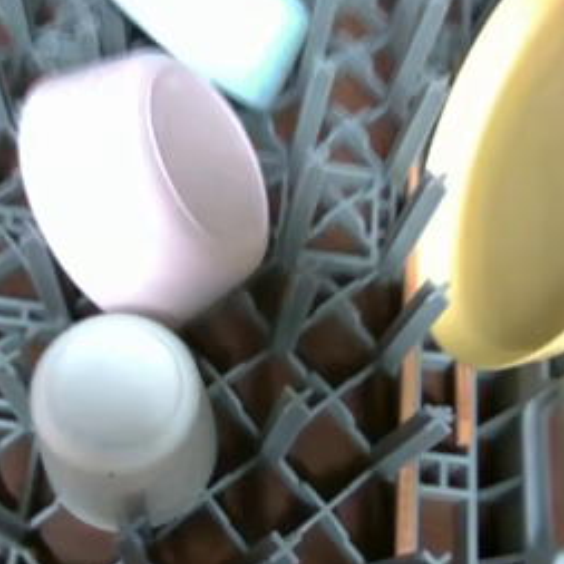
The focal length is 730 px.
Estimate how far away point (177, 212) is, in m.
0.265
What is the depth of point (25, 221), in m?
0.371
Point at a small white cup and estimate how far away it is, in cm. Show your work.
Pixel: (123, 420)
Edges: (103, 315), (138, 499)
Apparent size = √((138 - 103)² + (499 - 315)²) = 187 px
Actual size ≈ 6.5 cm
Depth = focal length × actual size / apparent size = 730 × 6.5 / 187 = 25.4 cm
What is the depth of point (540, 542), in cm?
28.4
